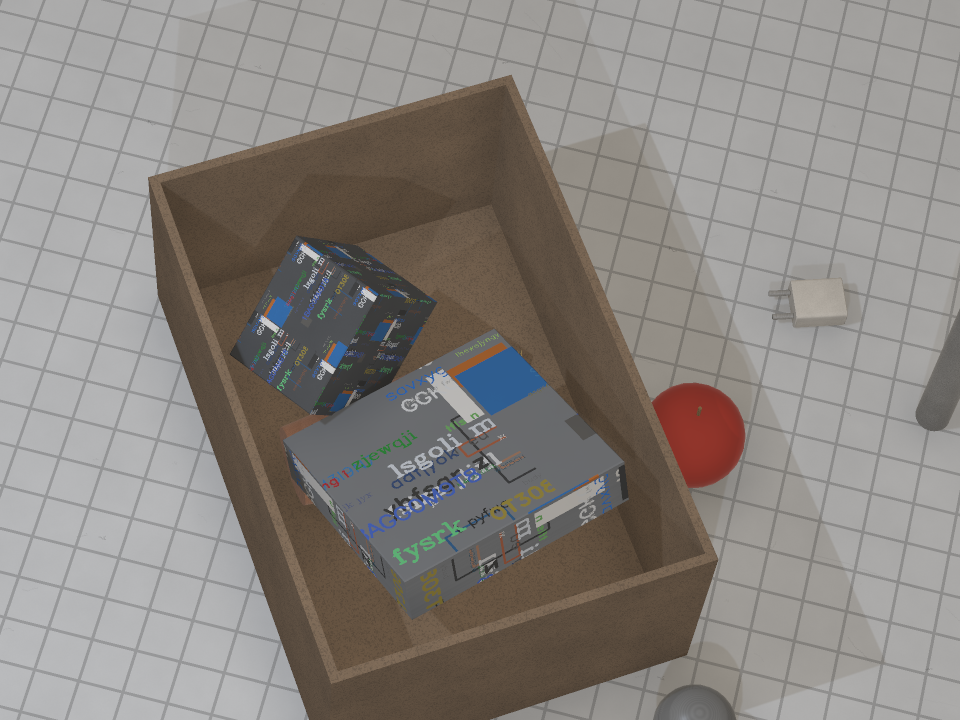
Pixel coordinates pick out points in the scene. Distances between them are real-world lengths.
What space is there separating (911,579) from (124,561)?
21.53 inches

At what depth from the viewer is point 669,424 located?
81.99 inches

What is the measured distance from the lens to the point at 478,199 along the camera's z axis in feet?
7.241

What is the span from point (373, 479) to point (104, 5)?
51.7cm

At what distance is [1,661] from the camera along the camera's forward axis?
6.709 ft

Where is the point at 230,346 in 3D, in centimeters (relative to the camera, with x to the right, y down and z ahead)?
(-17.8, -1.0, 215.7)

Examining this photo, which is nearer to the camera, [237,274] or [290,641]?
[290,641]

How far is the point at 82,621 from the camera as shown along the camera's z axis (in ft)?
6.762

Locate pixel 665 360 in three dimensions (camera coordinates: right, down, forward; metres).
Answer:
(0.133, 0.000, 2.175)

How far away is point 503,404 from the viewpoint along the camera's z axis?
199.7 centimetres

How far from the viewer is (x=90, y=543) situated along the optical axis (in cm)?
208.7

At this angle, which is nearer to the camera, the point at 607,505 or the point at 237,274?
the point at 607,505

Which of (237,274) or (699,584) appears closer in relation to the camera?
(699,584)

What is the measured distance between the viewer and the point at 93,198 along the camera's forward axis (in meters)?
2.208

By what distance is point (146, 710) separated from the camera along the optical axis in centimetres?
203.5

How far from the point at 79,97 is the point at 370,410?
39.9 centimetres

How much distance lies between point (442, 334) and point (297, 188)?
6.30 inches
